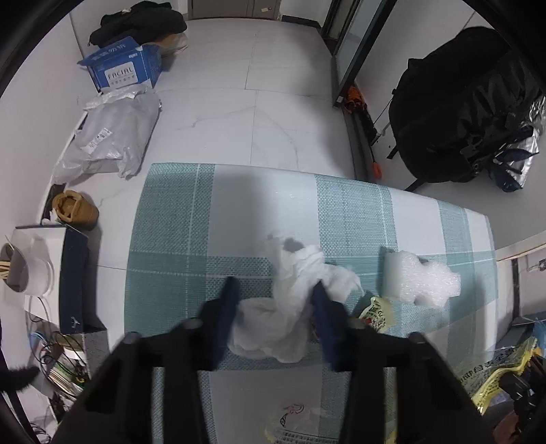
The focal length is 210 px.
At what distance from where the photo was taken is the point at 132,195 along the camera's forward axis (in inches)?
21.16

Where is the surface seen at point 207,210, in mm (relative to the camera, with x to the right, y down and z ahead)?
(-42, -15, 132)

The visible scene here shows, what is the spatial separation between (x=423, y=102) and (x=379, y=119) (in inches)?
15.91

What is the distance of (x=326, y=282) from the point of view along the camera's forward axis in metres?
0.111

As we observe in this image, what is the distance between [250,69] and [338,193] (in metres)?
1.012

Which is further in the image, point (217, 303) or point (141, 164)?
point (141, 164)

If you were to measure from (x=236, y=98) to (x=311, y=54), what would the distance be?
2.362ft

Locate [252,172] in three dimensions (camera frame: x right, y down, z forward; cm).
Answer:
(-1.4, -4.2, 14.4)

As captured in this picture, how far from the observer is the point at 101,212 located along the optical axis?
504mm

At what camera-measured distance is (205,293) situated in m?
0.118

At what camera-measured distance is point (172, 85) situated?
27.68 inches

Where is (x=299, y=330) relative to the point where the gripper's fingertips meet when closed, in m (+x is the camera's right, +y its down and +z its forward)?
(0.014, 0.014, -0.032)

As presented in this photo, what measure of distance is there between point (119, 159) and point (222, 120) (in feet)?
1.265

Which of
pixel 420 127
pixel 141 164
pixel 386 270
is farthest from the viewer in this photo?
pixel 141 164

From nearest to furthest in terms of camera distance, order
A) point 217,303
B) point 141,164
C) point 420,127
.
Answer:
point 217,303, point 420,127, point 141,164

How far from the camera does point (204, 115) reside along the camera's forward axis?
665mm

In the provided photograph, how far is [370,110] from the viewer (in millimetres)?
696

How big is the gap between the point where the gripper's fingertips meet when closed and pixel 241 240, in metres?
0.036

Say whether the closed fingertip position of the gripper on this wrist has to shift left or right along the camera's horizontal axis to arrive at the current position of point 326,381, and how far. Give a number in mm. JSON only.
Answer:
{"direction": "right", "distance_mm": 37}

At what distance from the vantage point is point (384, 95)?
0.580m

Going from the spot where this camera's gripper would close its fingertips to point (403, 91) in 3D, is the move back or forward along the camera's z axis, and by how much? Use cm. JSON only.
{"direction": "forward", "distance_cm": 21.9}

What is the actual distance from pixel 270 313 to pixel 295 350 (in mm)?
25

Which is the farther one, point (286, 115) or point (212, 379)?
point (286, 115)

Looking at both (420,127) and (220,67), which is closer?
(420,127)

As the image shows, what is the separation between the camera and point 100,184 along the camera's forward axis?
52.7cm

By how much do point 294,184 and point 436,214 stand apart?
0.153m

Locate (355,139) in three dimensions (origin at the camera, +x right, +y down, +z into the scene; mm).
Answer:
(322, -359, 710)
